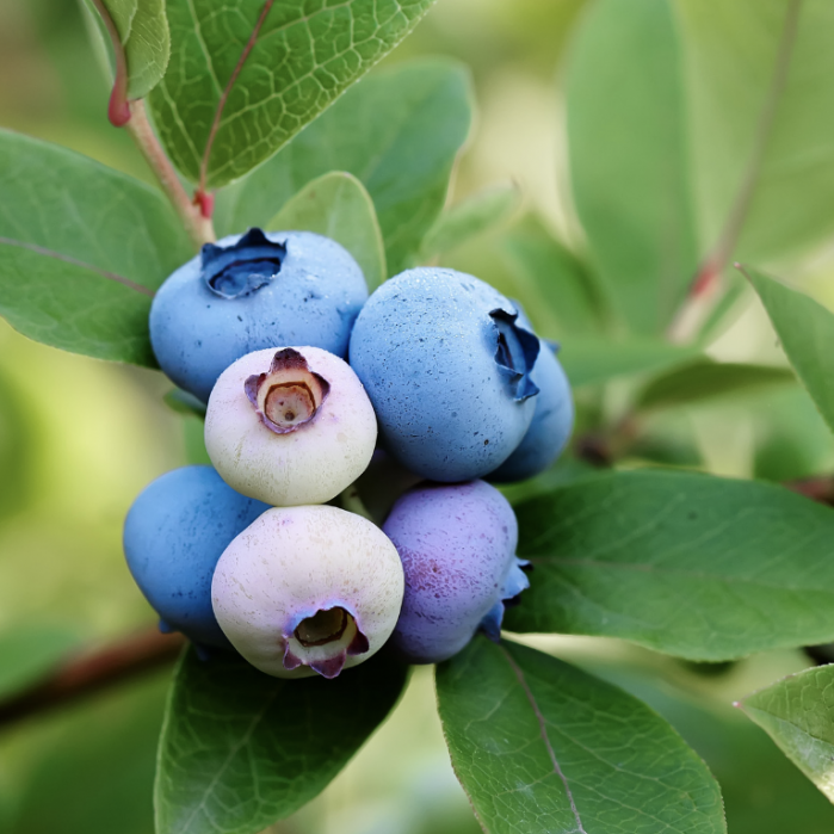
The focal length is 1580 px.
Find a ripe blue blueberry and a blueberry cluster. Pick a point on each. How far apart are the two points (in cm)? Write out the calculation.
Ripe blue blueberry: at (253, 303), depth ≈ 10.6 cm
Blueberry cluster: at (332, 433), depth ≈ 10.0 cm
Difference in the image plane ≈ 1.1 cm
Depth difference = 10.6 − 10.0 = 0.6 cm
Total distance = √(difference in the image plane² + depth difference²) = √(1.1² + 0.6²) = 1.3 cm
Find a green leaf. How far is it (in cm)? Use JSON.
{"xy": [710, 567], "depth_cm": 11.6}
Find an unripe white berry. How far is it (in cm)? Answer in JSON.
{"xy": [308, 592], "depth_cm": 9.8}
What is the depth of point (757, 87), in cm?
15.4
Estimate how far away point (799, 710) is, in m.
0.101
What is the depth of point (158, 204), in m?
0.119
